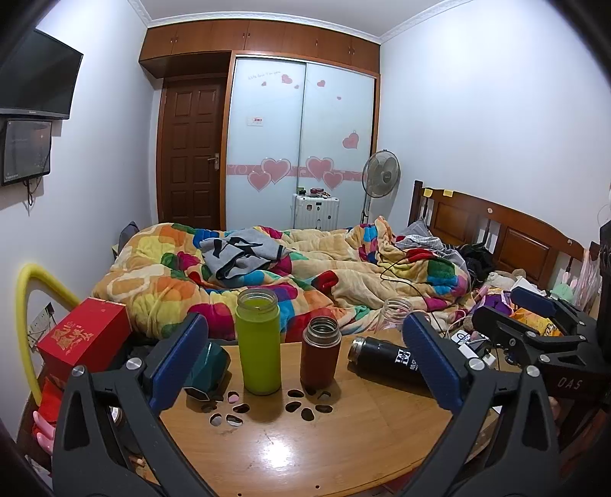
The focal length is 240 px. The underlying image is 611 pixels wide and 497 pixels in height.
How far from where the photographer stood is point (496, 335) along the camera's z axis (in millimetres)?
104

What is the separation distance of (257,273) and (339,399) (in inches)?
22.34

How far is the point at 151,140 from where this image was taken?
215.3 centimetres

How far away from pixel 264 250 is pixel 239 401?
0.673 metres

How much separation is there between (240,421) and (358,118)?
2543 millimetres

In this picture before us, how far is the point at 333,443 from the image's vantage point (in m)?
0.247

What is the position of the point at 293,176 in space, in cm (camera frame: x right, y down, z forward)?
(-11.4, -68.6, 222.8)

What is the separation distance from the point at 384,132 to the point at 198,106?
2119 mm

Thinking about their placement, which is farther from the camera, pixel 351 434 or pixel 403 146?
pixel 403 146

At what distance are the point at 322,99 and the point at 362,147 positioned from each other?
66.1cm

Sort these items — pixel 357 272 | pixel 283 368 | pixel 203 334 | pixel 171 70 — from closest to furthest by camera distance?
pixel 203 334 → pixel 283 368 → pixel 357 272 → pixel 171 70

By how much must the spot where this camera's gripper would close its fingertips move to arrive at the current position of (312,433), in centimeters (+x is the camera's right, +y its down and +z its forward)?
(1.1, 23.8, 13.3)

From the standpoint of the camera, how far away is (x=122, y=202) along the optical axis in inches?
66.61

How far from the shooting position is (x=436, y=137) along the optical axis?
4.720ft

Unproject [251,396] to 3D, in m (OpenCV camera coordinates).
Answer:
(-0.090, 0.247, 0.325)

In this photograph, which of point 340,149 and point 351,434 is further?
point 340,149

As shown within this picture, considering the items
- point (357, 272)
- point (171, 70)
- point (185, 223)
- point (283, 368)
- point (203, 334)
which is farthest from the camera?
point (185, 223)

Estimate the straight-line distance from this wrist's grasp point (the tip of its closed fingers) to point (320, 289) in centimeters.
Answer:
69.4

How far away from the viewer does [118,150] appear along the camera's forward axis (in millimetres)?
1468

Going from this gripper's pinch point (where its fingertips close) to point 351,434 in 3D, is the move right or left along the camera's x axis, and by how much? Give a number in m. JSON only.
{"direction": "right", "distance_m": 0.069}

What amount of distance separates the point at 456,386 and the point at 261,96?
2.387 meters

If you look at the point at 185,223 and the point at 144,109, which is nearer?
the point at 144,109

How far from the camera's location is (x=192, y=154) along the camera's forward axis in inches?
93.58

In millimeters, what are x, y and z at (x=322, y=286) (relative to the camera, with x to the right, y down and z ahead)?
(60, 135, 806)

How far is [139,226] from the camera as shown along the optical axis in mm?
2101

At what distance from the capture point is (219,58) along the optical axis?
169.2 cm

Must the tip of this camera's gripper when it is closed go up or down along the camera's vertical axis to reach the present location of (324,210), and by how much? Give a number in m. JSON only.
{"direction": "up", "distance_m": 0.342}
